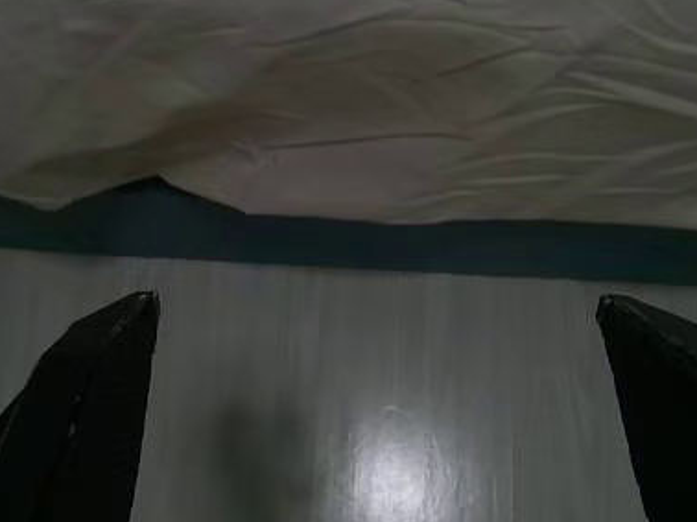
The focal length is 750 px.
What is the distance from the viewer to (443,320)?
701 mm

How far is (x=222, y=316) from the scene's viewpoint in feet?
2.26

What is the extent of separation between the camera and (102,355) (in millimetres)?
87

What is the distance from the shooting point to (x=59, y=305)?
68.9cm

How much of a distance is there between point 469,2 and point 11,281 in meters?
0.54

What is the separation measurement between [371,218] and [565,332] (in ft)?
0.99

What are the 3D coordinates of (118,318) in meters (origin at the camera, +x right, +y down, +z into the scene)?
(-0.030, 0.008, 0.097)

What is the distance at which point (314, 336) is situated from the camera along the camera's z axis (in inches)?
26.96

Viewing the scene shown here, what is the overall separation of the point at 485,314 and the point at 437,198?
26.1cm

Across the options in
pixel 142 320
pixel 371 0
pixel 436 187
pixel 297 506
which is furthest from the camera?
pixel 297 506

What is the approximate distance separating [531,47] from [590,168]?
115mm

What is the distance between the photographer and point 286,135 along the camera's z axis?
41.9 centimetres

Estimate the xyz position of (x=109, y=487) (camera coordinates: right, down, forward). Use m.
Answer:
(-0.028, 0.027, 0.087)

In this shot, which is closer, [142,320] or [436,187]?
[142,320]

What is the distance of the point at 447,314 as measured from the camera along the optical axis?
70.2 centimetres

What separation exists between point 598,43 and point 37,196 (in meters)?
0.35

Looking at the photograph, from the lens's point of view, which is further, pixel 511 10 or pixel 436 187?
pixel 436 187

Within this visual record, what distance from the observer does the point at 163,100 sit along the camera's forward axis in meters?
0.39

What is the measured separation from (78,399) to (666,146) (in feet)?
1.37

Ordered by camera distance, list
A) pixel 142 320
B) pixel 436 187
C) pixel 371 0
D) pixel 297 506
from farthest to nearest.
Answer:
pixel 297 506 > pixel 436 187 > pixel 371 0 > pixel 142 320

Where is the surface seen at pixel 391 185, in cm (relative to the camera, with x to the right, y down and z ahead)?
(2.7, -4.7, 46.1)

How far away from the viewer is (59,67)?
0.36 metres

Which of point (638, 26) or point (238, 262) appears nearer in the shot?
point (638, 26)
